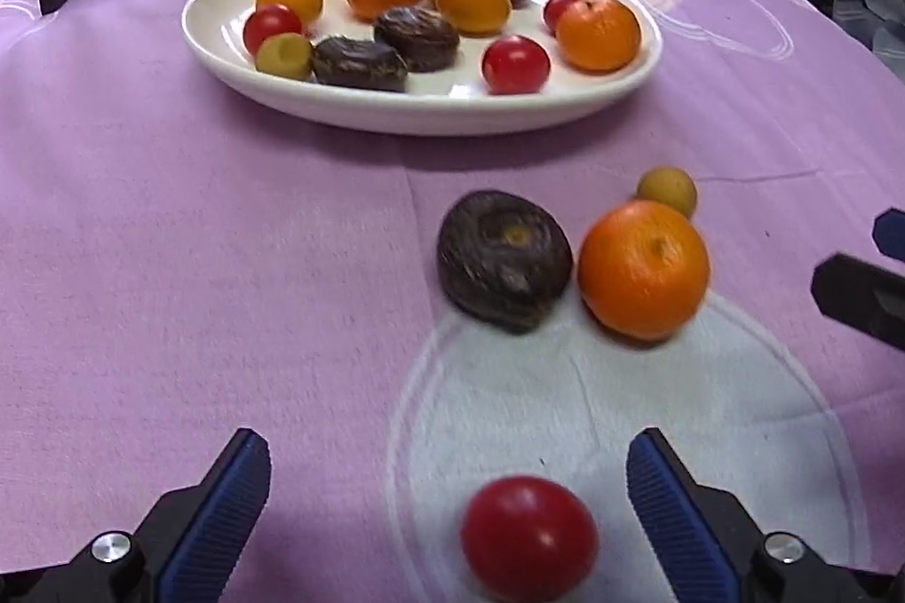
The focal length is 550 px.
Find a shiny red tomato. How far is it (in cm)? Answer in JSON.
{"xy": [528, 540], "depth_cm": 11.1}
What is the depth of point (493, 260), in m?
0.16
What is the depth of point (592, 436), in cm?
15.0
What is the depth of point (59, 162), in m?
0.20
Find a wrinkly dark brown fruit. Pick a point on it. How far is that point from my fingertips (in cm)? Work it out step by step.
Where the fingertips would meet: at (446, 438), depth ≈ 13.1 cm
Wrinkly dark brown fruit: at (504, 260), depth ≈ 16.1 cm
Forward = object depth - fingertip depth = 16.1 - 13.1 = 3.0 cm
Right of the fingertips ≈ 1.7 cm
Down from the fingertips ≈ -4.5 cm
Distance = sqrt(forward^2 + right^2 + down^2) = sqrt(3.0^2 + 1.7^2 + (-4.5)^2) = 5.7 cm
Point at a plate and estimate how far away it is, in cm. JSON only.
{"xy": [420, 112], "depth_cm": 18.3}
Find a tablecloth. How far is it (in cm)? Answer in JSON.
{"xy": [56, 289], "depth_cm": 16.1}
